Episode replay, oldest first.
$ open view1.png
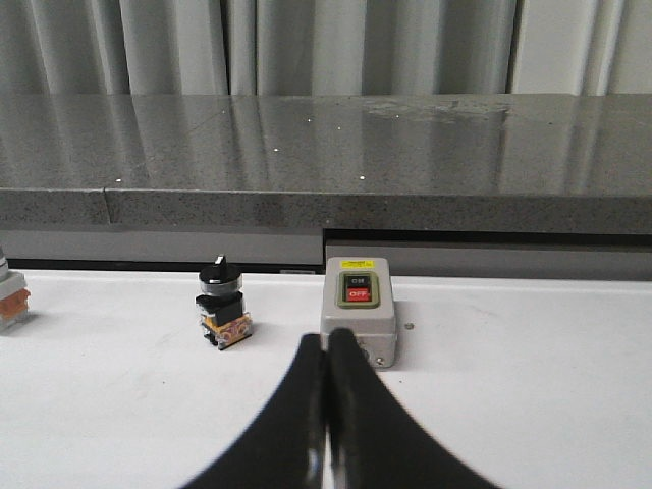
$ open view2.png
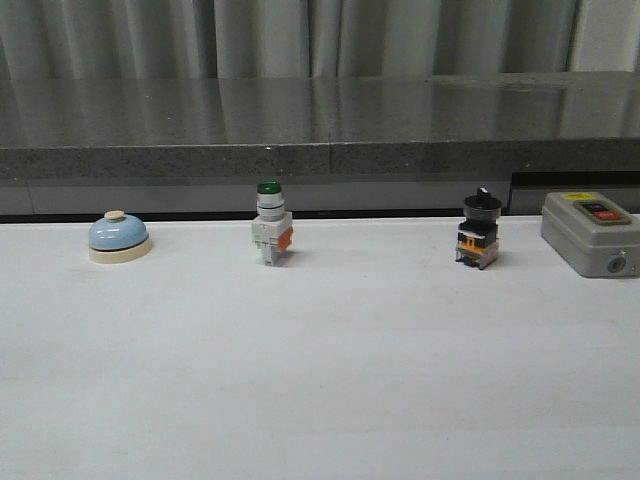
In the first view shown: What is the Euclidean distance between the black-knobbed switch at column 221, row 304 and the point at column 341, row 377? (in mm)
about 334 mm
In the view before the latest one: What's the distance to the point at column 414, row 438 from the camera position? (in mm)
about 72 mm
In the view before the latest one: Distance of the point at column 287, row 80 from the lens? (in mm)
about 1098 mm
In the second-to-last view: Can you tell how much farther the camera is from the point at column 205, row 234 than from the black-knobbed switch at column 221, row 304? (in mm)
about 125 mm
